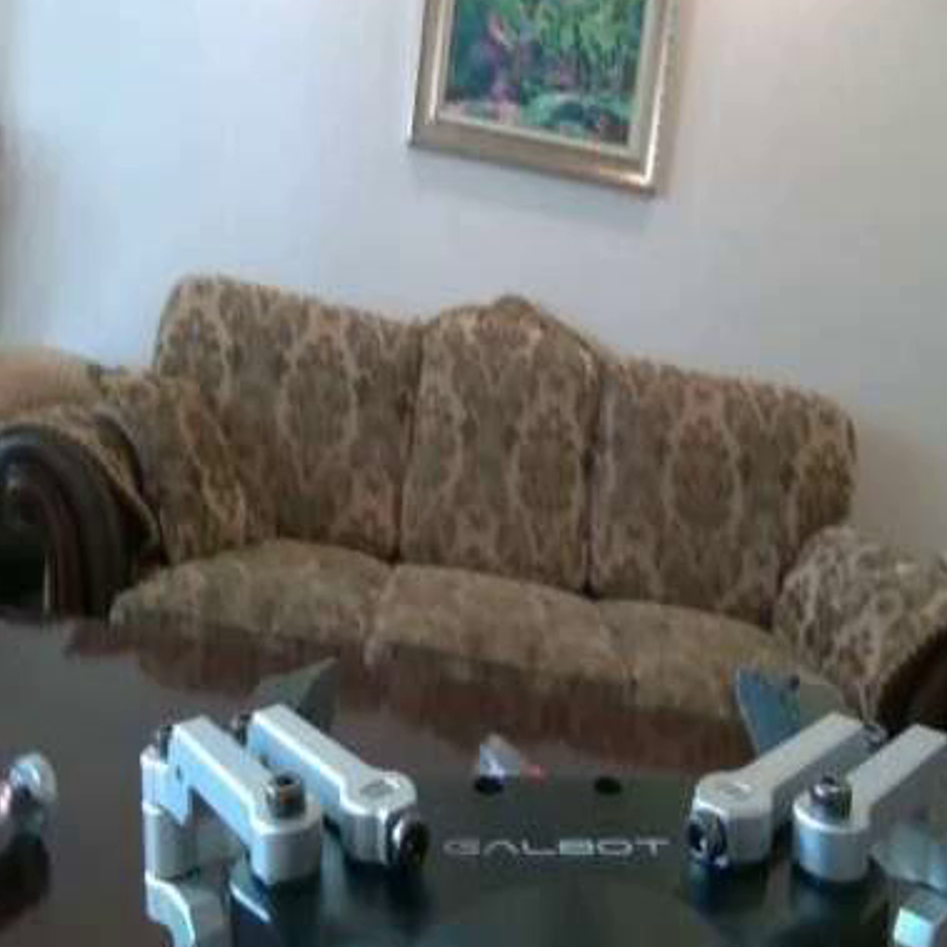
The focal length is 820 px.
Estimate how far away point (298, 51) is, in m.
2.621
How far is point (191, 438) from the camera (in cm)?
198.7
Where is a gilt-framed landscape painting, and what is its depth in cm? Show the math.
Pixel: (545, 28)
Edge pixels: (425, 5), (676, 59)
Size in pixels = √((676 - 425)² + (59 - 5)²) = 257 px
True size ≈ 82.6 cm
Distance from the camera = focal length · true size / size in pixels = 820 · 82.6 / 257 = 263.5 cm
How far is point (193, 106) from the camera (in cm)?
261.7
